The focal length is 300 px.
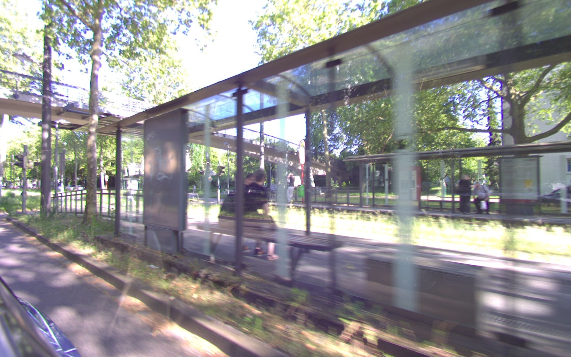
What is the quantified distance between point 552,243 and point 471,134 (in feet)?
72.5

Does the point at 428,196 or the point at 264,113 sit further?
the point at 264,113

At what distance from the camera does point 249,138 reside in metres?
3.72

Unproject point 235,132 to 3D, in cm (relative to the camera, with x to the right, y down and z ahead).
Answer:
(-55, -53, 358)

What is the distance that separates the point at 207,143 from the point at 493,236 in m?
7.11

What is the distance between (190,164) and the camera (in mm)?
4489

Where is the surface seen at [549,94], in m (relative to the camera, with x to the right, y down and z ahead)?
(24.62, -7.41, 27.26)

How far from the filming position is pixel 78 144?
48.1 m

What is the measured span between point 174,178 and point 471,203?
36.4 feet

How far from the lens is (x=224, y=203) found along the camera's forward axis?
423cm

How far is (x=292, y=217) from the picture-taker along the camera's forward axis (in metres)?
11.3

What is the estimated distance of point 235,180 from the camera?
4285mm

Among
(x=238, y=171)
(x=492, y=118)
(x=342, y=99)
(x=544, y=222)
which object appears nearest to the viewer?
(x=342, y=99)

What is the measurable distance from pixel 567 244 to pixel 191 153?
767 cm

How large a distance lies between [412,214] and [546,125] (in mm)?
25769

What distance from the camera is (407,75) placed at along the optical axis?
2.33 m

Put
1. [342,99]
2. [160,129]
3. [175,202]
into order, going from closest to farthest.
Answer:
1. [342,99]
2. [175,202]
3. [160,129]

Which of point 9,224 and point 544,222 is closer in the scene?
point 544,222

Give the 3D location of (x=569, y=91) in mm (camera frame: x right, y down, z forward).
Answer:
(15866, -4600, 16334)

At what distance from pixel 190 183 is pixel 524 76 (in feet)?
13.6

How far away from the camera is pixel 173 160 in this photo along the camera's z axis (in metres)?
4.66

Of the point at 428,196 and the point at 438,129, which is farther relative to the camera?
the point at 438,129

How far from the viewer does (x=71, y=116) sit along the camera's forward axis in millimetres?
17112
